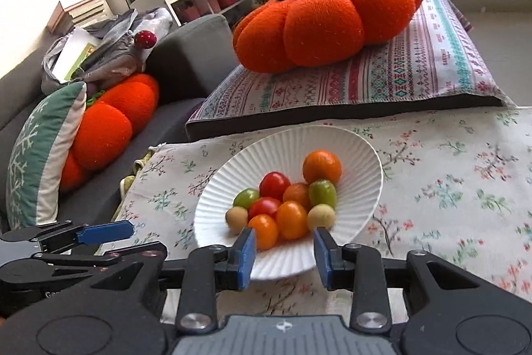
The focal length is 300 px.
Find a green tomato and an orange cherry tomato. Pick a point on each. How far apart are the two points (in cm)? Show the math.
Green tomato: pixel (322, 191), depth ≈ 29.0 cm
Orange cherry tomato: pixel (290, 214), depth ≈ 28.5 cm
Difference across the image ≈ 3.8 cm
Depth difference = 29.0 − 28.5 = 0.5 cm
Distance = √(difference across the image² + depth difference²) = √(3.8² + 0.5²) = 3.8 cm
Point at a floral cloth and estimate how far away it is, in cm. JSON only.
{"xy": [500, 191], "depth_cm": 24.8}
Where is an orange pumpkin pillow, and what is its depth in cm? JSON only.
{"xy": [320, 23], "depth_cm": 38.1}
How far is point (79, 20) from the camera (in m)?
0.88
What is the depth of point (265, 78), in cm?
52.6
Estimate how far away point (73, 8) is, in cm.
83.2
